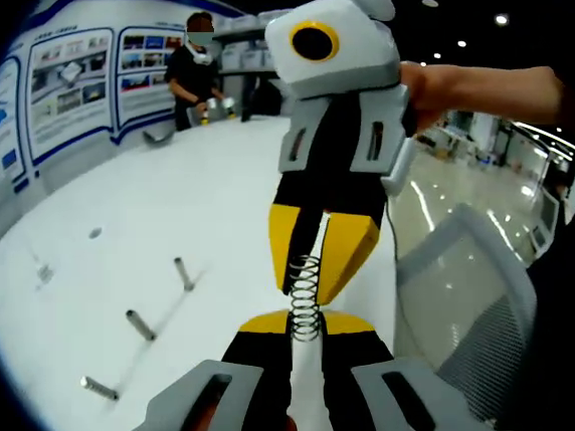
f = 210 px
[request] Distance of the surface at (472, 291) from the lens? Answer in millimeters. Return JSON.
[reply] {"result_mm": 190}
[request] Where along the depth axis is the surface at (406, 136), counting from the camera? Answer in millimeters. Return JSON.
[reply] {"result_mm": 102}
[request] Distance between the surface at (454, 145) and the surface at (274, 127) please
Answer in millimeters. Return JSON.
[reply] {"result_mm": 5298}
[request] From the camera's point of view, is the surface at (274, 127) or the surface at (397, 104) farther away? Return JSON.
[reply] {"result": "surface at (274, 127)"}
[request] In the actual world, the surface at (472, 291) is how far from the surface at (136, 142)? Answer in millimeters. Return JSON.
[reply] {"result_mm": 2626}
